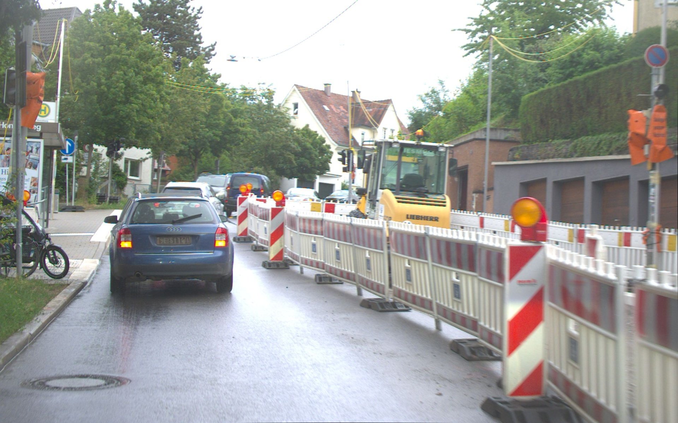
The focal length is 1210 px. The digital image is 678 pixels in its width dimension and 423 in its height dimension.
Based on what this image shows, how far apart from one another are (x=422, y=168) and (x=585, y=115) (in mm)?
9534

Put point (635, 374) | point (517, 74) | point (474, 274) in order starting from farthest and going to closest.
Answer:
point (517, 74), point (474, 274), point (635, 374)

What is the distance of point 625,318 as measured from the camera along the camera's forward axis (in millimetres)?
6419

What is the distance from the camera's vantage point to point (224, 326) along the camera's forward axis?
13.4 m

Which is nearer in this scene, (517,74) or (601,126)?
(601,126)

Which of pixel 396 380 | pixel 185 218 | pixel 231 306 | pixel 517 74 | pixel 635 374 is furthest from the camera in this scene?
pixel 517 74

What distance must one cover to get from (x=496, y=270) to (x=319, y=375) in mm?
1805

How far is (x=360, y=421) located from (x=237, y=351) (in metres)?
3.38

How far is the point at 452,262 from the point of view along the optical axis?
480 inches

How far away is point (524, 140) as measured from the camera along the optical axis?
38069mm

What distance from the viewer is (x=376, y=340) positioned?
12.3 m

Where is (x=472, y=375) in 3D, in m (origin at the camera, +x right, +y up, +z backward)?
(1.10, -1.37, -9.86)

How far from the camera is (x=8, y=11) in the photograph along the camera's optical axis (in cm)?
1496

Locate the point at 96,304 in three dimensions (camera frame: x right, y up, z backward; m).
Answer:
(-3.11, -1.25, -15.66)

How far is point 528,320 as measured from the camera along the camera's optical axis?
794cm

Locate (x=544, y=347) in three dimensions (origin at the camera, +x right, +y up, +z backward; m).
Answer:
(1.37, -0.92, -7.99)

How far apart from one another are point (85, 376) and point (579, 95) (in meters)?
23.3

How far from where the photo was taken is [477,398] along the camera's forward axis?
8786mm

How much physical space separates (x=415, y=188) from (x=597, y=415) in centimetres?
1563

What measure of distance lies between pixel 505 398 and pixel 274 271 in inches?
529

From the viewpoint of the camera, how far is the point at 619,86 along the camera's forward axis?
28431 mm

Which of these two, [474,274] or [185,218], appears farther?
[185,218]

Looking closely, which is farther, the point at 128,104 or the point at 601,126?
the point at 128,104
